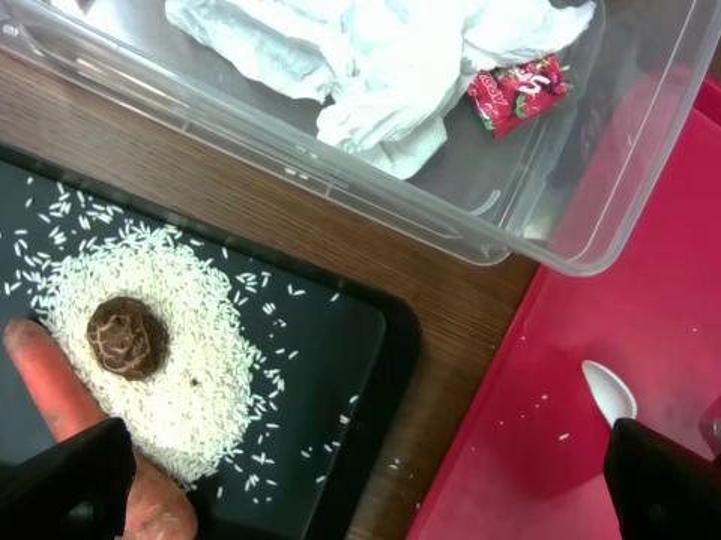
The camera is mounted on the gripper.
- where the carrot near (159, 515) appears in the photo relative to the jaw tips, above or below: below
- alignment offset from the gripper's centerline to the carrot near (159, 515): left: 10.7 centimeters, down: 14.5 centimeters
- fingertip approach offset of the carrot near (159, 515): 9.4 centimeters
